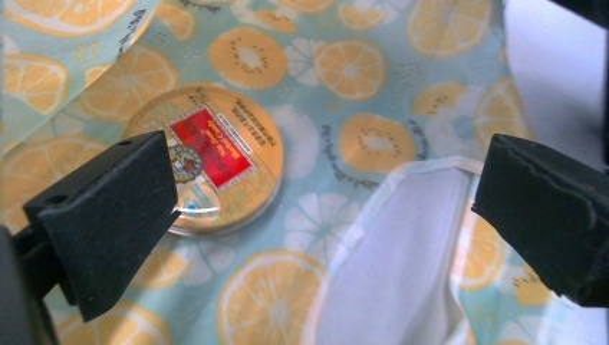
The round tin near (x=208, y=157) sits 0.135 m from the camera.
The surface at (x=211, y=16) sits 0.200 m from the camera.
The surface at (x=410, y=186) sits 0.181 m from the camera.
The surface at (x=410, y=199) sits 0.177 m from the camera.
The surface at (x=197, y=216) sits 0.124 m from the camera.
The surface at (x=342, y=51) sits 0.211 m from the camera.
